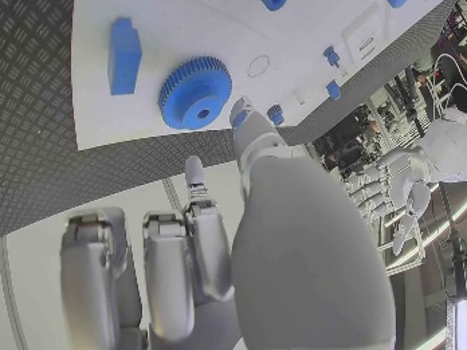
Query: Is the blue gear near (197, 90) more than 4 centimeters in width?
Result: yes
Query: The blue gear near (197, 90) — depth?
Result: about 12.1 centimeters
